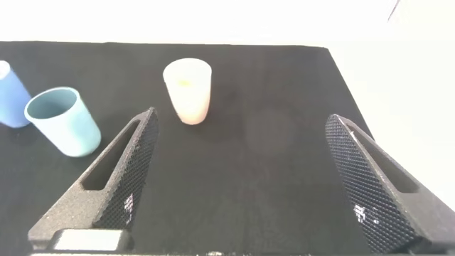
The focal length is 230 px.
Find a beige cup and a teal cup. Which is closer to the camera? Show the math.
Beige cup: pixel (189, 90), depth ≈ 37.1 cm
Teal cup: pixel (64, 121), depth ≈ 33.1 cm
Comparison: 33.1 < 37.1
Closer to the camera: teal cup
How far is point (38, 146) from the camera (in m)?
0.406
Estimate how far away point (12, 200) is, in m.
0.344
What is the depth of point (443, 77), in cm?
55.3
